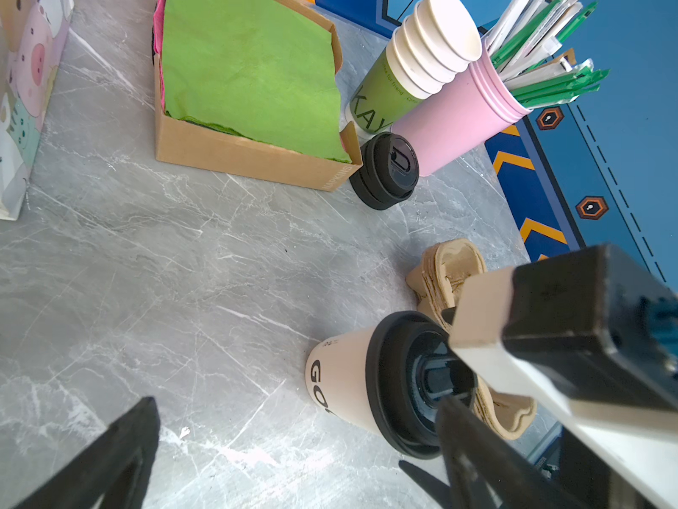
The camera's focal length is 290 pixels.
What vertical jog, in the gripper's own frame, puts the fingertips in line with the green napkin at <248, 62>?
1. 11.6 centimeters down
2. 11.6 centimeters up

2

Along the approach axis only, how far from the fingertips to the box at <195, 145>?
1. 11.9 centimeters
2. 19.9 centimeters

2

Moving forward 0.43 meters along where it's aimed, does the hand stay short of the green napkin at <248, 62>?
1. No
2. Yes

1

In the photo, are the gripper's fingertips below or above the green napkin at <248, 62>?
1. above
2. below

2

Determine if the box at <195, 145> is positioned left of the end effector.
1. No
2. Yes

2

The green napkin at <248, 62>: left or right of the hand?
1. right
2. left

2

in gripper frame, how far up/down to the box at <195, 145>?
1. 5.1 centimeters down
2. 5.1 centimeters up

2

